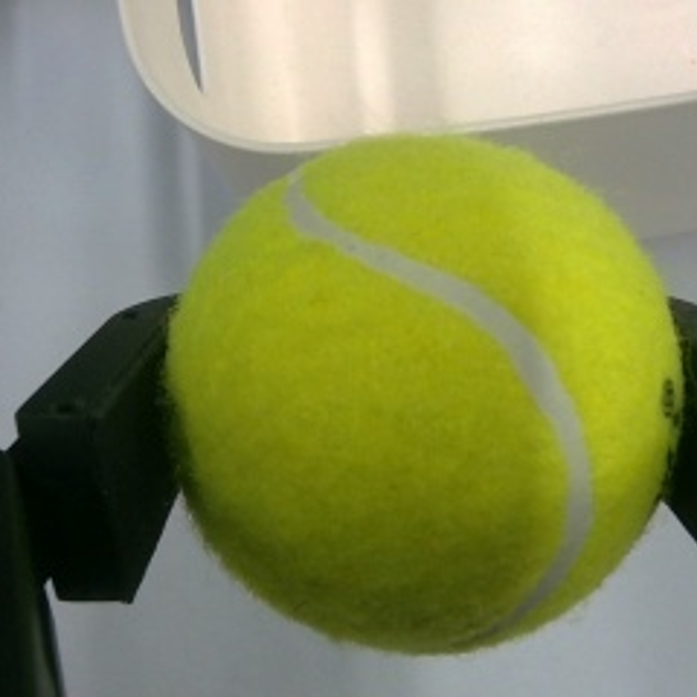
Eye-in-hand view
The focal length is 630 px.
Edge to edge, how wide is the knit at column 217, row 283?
I'd need a view that shows the knit, and this one doesn't.
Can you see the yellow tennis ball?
yes
